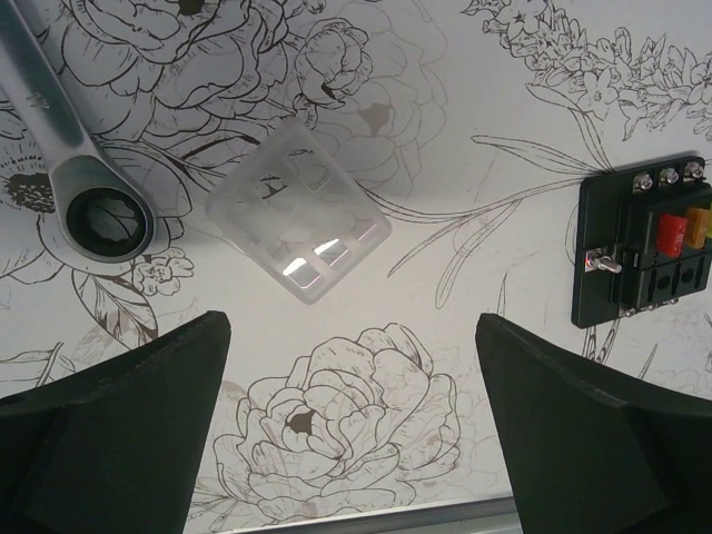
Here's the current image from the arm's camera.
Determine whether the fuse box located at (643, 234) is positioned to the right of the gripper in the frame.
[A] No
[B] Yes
B
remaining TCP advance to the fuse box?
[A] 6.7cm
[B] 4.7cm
A
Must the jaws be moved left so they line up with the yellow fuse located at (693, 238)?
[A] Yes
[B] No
B
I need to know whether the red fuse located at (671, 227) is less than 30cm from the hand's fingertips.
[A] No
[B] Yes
B
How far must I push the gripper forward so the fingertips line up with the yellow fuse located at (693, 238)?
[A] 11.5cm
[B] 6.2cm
B
